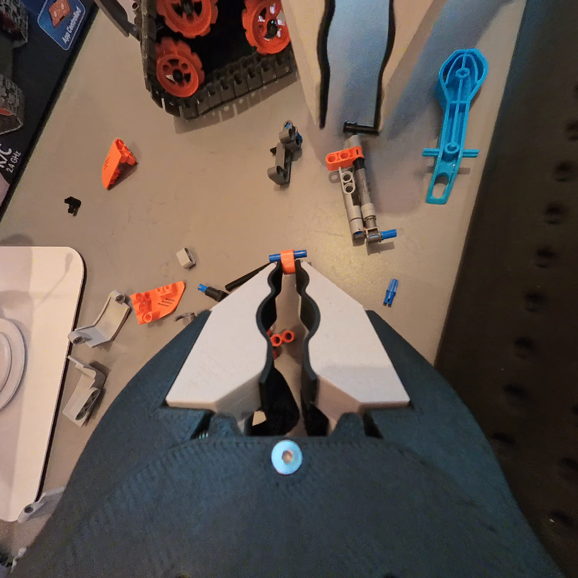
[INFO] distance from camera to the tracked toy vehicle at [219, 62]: 20.4 cm
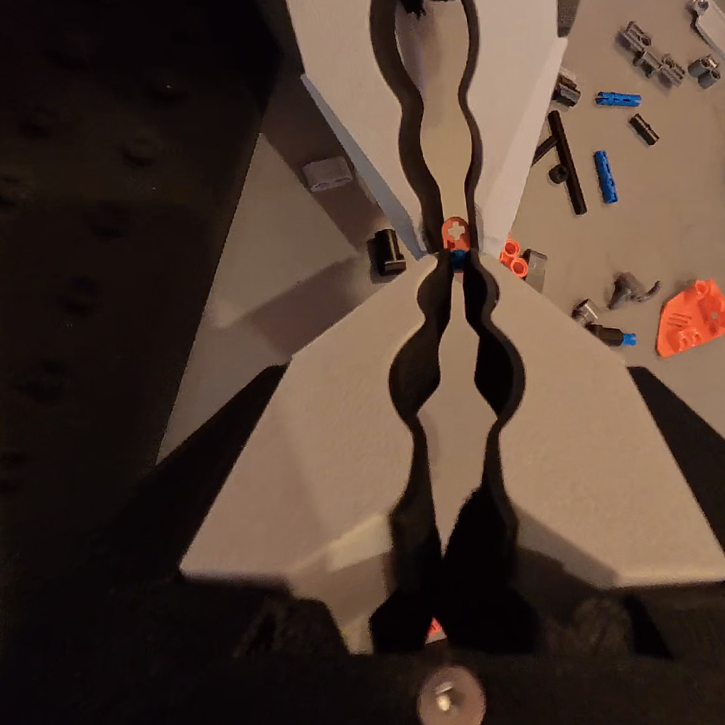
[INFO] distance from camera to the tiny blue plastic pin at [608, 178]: 22.8 cm
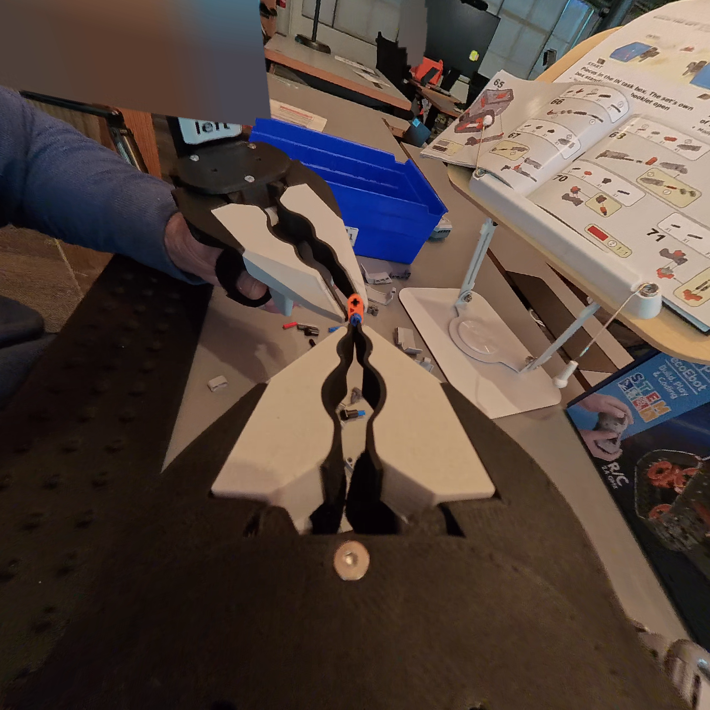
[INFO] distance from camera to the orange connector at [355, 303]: 15.5 cm
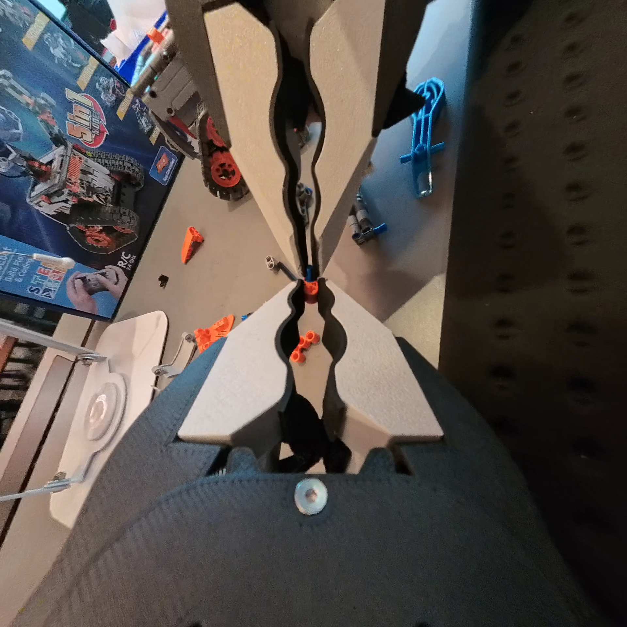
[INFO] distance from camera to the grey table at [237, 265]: 26.8 cm
